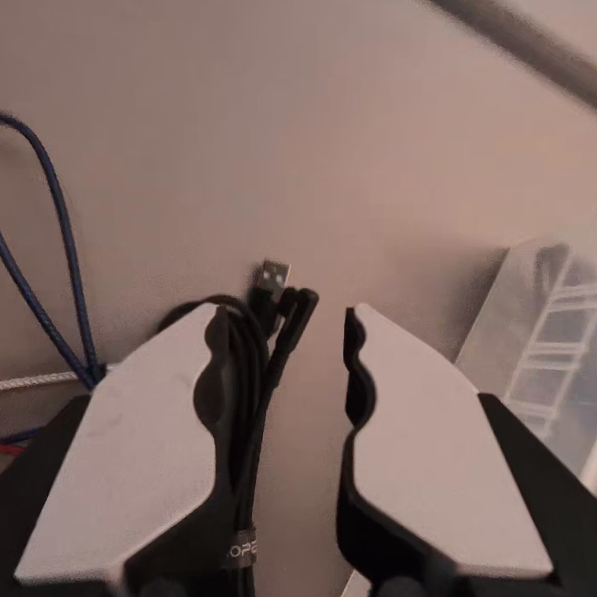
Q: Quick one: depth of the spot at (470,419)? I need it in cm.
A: It's about 8.7 centimeters away.
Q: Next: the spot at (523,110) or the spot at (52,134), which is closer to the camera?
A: It looks like the spot at (52,134) is nearer.
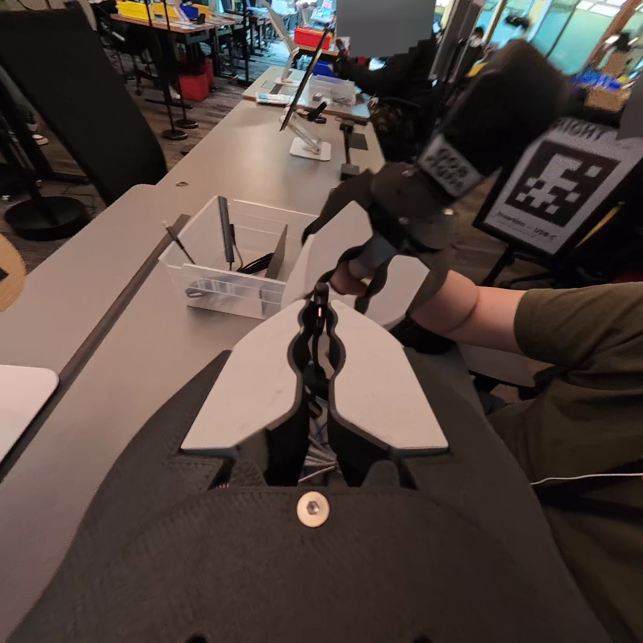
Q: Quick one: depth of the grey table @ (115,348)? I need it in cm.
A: It's about 39.0 centimeters away.
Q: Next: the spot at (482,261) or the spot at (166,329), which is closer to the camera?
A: It looks like the spot at (166,329) is nearer.
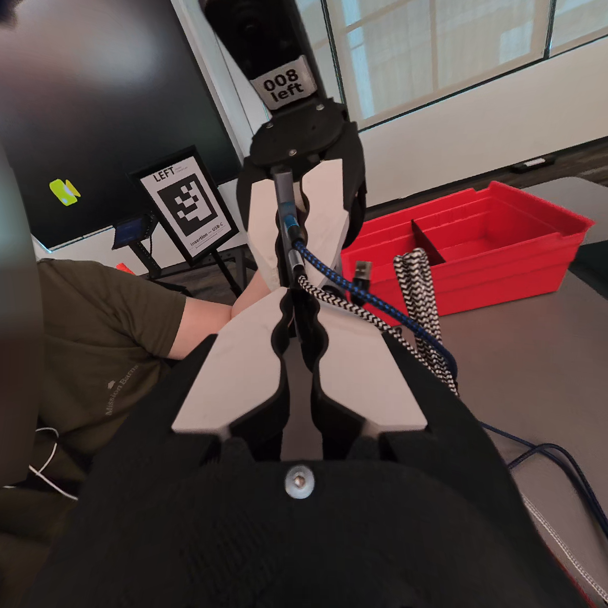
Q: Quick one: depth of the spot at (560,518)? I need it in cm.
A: It's about 19.8 centimeters away.
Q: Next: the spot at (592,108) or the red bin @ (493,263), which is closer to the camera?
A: It looks like the red bin @ (493,263) is nearer.
